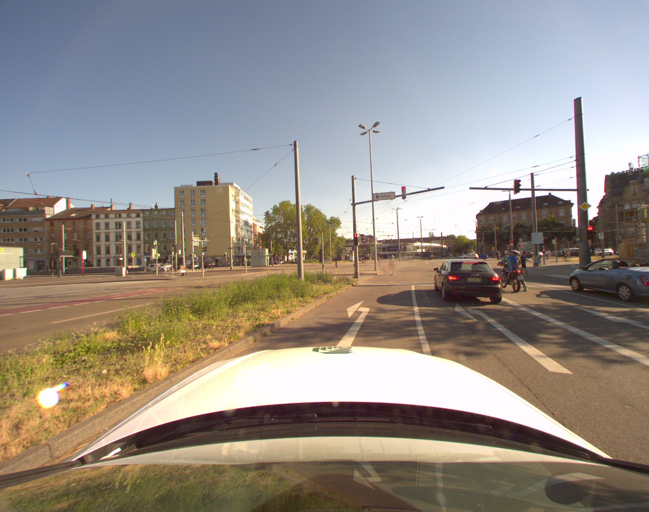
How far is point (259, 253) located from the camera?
5637cm

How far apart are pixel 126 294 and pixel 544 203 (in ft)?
348

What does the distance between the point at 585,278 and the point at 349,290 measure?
9492 mm

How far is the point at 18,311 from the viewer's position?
845cm

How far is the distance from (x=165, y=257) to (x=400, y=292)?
75643 mm

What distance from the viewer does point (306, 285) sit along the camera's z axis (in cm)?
898

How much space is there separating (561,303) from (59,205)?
358 ft

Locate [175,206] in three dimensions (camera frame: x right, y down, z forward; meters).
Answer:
(-42.96, -13.35, 67.99)

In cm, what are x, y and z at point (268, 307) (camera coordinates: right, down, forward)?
(-172, 149, 692)

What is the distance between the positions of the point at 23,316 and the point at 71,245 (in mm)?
87345

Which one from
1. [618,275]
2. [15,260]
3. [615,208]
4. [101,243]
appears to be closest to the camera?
[618,275]

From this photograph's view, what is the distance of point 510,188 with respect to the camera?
50.7 ft

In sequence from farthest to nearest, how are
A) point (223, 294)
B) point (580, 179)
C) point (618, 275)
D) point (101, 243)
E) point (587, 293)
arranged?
1. point (101, 243)
2. point (580, 179)
3. point (587, 293)
4. point (618, 275)
5. point (223, 294)

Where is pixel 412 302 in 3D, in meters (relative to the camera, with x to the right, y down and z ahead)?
(2.71, 1.55, 7.91)

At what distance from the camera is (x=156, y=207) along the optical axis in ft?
243

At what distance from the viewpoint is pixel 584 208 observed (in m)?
14.6

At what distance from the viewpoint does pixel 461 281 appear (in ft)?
25.4

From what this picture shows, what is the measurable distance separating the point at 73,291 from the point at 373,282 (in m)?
18.9

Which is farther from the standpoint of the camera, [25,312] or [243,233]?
[243,233]

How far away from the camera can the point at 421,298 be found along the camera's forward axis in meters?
8.69

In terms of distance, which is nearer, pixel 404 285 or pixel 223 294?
pixel 223 294

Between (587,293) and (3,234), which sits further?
(3,234)

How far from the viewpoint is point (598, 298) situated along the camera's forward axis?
8.43 m
